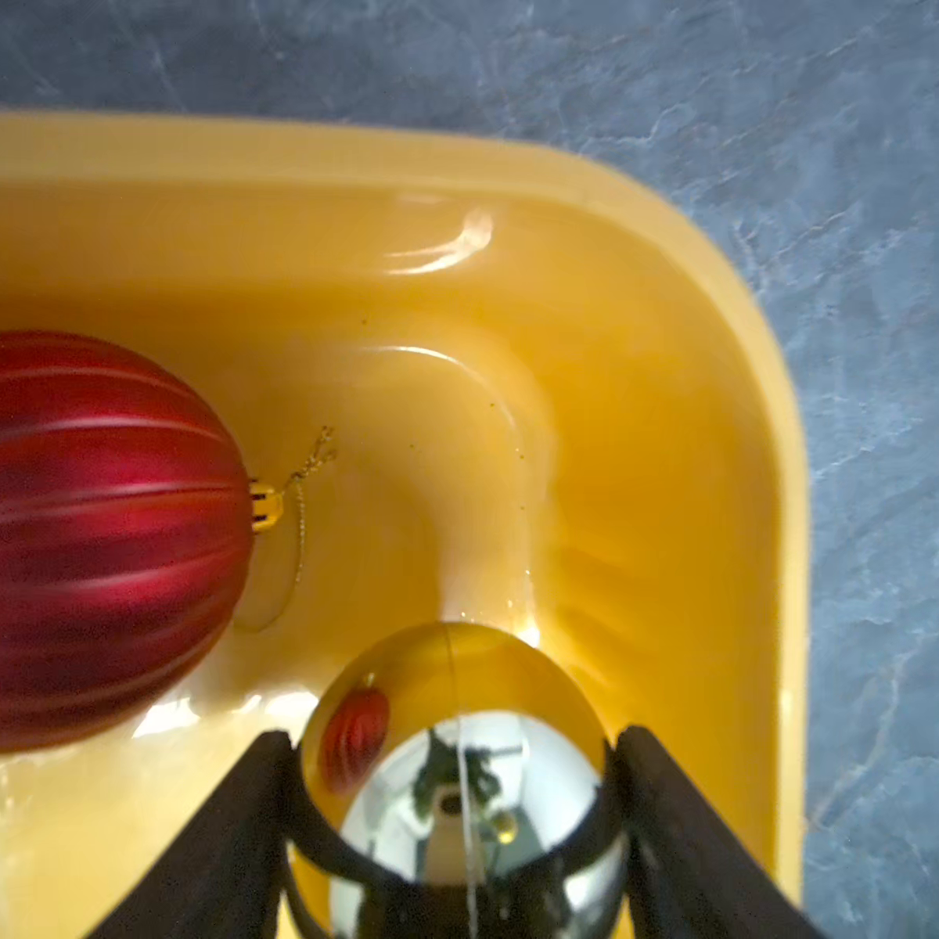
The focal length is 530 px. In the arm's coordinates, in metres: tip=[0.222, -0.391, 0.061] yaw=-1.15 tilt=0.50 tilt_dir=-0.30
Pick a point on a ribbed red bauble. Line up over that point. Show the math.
Ribbed red bauble: at (8, 533)
Where the gripper would land: (441, 760)
Error right in the image ≈ -0.058 m
Error up in the image ≈ 0.046 m
Image right, in the arm's axes = (cos(yaw), sin(yaw)) = (cos(-1.15), sin(-1.15)) = (0.408, -0.913)
Image up, in the arm's axes = (-sin(yaw), cos(yaw)) = (0.913, 0.408)
Move = error right * image right + error up * image up = -0.058 * (0.408, -0.913) + 0.046 * (0.913, 0.408) = (0.018, 0.072) m
Goal = tip + move = (0.222, -0.391) + (0.018, 0.072) = (0.240, -0.319) m
Distance to move = sqrt(0.018^2 + 0.072^2) = 0.074 m
Lined up already (within 0.02 m)? 0.074 >= 0.02, so no
